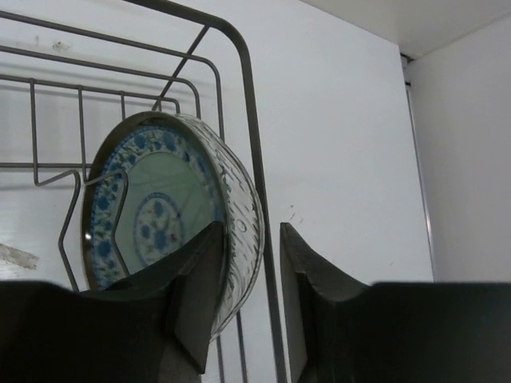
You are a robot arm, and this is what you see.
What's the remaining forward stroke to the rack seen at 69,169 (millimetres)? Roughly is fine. ~87 millimeters
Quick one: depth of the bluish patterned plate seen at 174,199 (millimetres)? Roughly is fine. ~186 millimeters
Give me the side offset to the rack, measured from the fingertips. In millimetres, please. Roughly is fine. 146 millimeters to the left
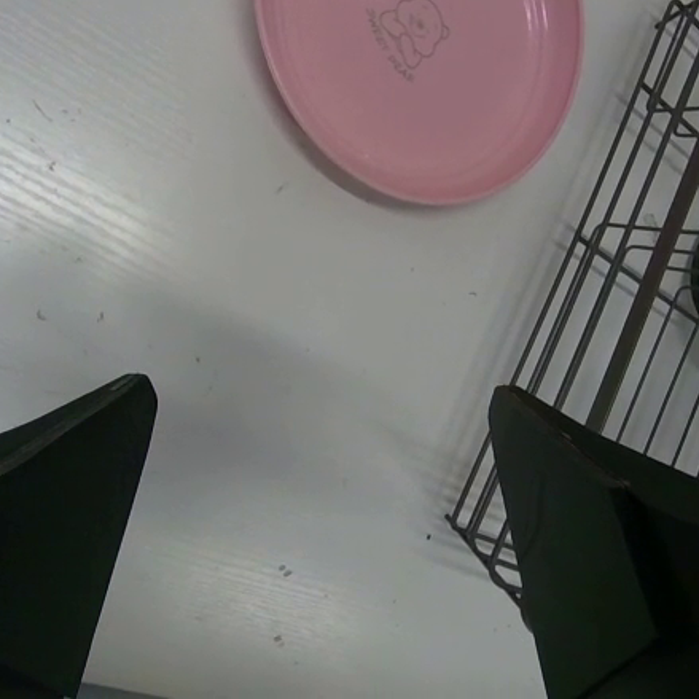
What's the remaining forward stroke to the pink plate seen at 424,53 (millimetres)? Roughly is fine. ~255 millimeters
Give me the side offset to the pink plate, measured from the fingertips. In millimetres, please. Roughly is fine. 49 millimeters to the right
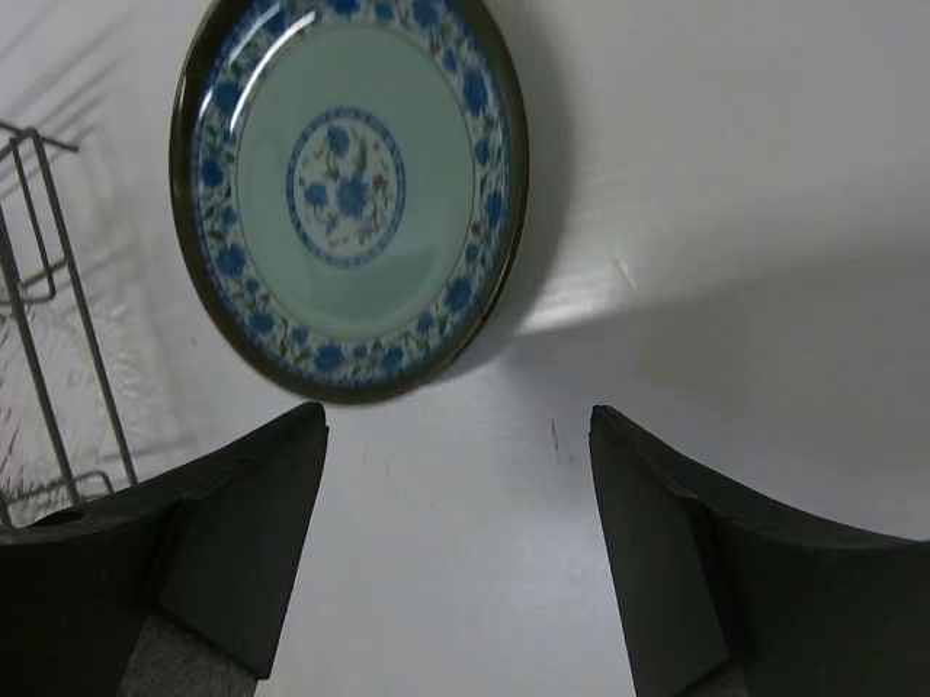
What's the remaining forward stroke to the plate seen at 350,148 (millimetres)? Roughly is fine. ~94 millimeters
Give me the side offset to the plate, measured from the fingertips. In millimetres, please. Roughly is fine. 38 millimeters to the left
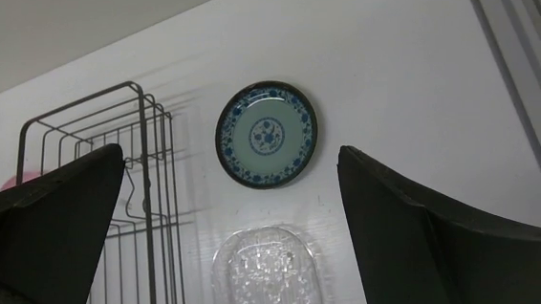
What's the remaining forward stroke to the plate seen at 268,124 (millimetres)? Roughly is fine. ~238 millimeters
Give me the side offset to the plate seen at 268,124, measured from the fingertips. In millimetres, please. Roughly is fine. 38 millimeters to the right
